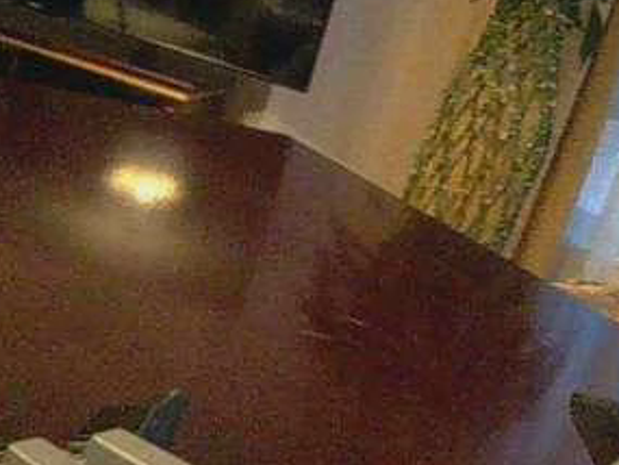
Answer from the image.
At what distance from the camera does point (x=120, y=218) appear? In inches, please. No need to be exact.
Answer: Roughly 17 inches
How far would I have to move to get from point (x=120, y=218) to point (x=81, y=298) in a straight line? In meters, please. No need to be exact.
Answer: Roughly 0.11 meters
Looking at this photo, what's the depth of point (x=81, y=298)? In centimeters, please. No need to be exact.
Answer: Roughly 31 centimeters
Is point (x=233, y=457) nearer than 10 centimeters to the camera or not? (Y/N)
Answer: N
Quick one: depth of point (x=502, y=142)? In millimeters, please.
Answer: Roughly 1986 millimeters
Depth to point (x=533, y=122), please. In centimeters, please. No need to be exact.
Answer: Roughly 198 centimeters
